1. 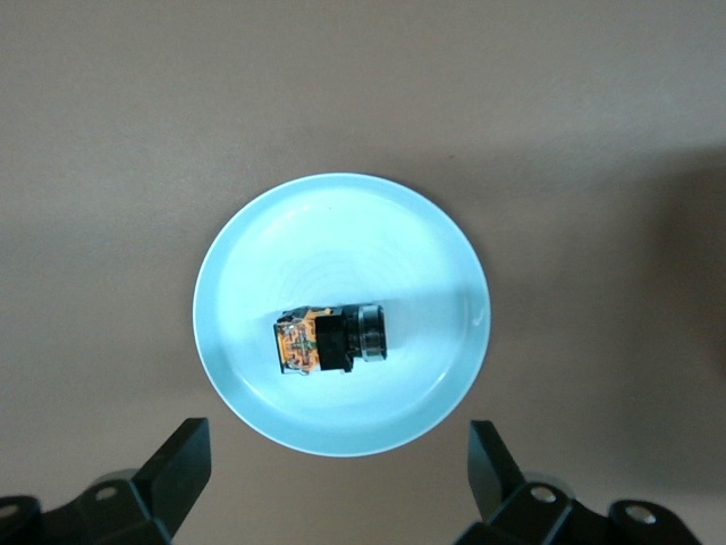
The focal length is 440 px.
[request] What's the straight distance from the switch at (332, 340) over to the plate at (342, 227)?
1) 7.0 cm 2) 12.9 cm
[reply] 1) 7.0 cm
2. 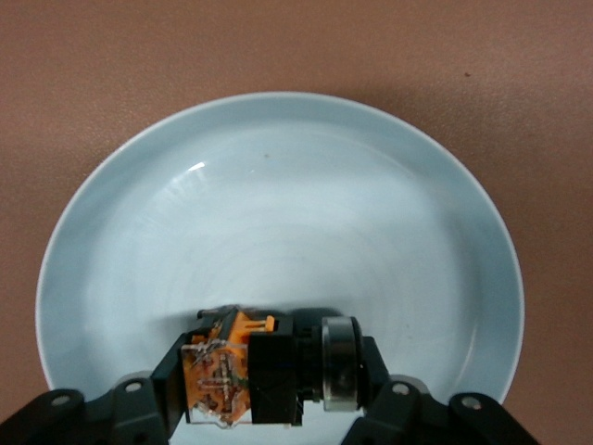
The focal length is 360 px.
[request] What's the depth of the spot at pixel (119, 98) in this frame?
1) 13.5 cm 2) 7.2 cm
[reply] 1) 13.5 cm
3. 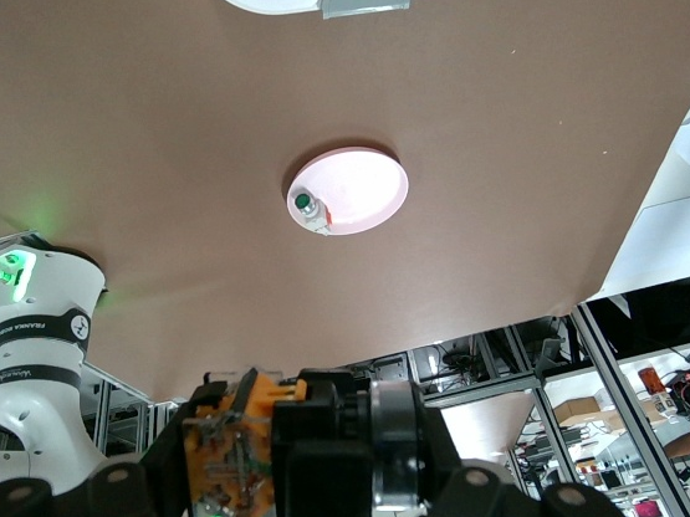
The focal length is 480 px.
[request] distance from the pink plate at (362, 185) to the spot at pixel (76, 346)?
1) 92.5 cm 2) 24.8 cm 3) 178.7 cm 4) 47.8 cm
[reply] 4) 47.8 cm
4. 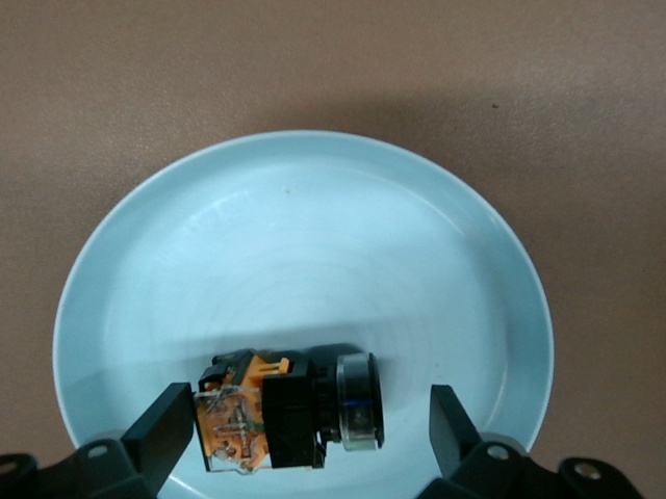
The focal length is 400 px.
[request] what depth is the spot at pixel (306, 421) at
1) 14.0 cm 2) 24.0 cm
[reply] 1) 14.0 cm
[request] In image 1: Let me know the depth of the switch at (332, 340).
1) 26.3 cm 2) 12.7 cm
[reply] 1) 26.3 cm
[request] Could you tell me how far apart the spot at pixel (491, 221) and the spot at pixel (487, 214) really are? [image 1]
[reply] 0.6 cm
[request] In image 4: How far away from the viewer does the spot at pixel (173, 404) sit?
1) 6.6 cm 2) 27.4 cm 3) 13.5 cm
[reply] 3) 13.5 cm
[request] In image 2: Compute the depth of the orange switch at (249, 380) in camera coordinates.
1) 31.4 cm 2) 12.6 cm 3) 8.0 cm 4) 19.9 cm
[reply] 2) 12.6 cm
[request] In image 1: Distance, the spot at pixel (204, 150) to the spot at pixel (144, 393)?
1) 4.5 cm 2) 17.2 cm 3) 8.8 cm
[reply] 2) 17.2 cm
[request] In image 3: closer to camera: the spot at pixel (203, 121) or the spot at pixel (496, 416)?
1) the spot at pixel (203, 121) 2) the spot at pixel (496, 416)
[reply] 1) the spot at pixel (203, 121)
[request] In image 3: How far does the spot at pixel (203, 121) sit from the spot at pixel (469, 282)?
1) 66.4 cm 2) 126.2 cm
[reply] 1) 66.4 cm
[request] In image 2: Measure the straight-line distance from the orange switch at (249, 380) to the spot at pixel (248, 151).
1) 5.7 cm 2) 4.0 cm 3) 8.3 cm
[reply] 3) 8.3 cm
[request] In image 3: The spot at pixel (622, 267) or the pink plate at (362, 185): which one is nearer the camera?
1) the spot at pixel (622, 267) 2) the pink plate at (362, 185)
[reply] 2) the pink plate at (362, 185)
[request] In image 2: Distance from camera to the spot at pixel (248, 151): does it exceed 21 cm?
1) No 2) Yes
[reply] 1) No
